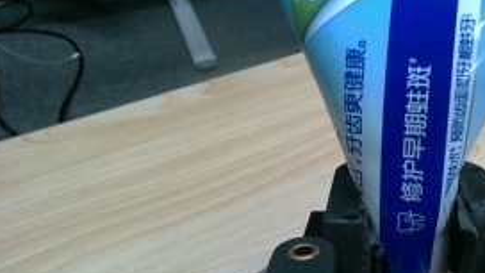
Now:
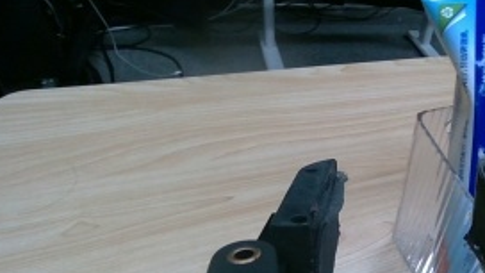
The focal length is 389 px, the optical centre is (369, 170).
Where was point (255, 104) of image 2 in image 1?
[73, 181]
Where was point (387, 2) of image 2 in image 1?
out of view
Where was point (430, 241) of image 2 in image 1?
out of view
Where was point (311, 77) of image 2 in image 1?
[160, 113]
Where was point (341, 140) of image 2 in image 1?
[202, 219]
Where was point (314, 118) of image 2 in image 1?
[162, 188]
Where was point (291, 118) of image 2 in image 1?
[127, 196]
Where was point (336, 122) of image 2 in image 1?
[194, 187]
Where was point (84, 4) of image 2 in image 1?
out of view
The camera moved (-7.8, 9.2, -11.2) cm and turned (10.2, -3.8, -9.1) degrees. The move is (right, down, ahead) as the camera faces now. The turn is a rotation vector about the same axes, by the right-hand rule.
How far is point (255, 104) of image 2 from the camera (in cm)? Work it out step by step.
In image 1: (73, 181)
Lens distortion: small
With the camera's turn undone = (73, 181) rotated by (-10.2, 3.8, 9.1) degrees = (106, 205)
Shift in x = 106 − 255 = -149 px
Pixels from centre = 106 − 369 = -263 px
Depth = (focal length × move right − pixels from centre × move ahead) ÷ shift = (389 × (-7.8) − (-263) × (-11.2)) ÷ (-149) = (-3034.2 − 2945.6) ÷ (-149) = -5979.8 ÷ (-149) = 40.1 cm
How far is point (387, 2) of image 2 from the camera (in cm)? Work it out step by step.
In image 1: out of view, so can't triangulate
Depth ≈ 210.5 cm
